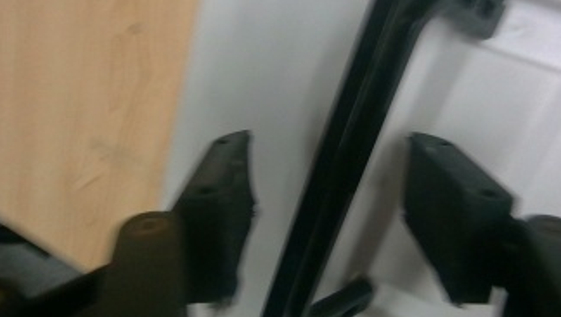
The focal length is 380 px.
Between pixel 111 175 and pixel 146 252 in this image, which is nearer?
pixel 146 252

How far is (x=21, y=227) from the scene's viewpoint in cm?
24.4

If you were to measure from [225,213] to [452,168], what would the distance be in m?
0.048

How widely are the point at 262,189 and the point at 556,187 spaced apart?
3.61 inches

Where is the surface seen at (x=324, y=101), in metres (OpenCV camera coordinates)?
(0.014, -0.018, 0.119)

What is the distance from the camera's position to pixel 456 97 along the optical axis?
0.344 ft

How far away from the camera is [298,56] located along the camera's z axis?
0.118 metres

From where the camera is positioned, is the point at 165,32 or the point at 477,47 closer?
the point at 477,47

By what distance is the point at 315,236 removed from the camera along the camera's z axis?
0.289 feet

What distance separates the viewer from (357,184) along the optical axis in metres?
0.088

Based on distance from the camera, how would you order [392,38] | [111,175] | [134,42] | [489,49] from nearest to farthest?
[392,38] < [489,49] < [134,42] < [111,175]

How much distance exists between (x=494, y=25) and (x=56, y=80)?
20.3cm

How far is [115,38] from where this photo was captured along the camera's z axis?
0.585 ft

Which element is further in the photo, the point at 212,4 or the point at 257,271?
the point at 257,271

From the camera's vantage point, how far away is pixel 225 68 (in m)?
0.128

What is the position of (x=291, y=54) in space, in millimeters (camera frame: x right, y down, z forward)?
(4, -33, 119)

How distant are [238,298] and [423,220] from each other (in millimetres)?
94

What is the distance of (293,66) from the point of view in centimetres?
12.0

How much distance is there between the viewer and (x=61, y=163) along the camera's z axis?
215 mm

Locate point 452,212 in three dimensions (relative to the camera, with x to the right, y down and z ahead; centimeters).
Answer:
(3.5, 1.1, 7.4)

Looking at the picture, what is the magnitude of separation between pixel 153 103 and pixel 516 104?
0.488ft

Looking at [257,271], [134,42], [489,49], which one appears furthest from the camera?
[134,42]

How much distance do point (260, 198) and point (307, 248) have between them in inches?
1.96
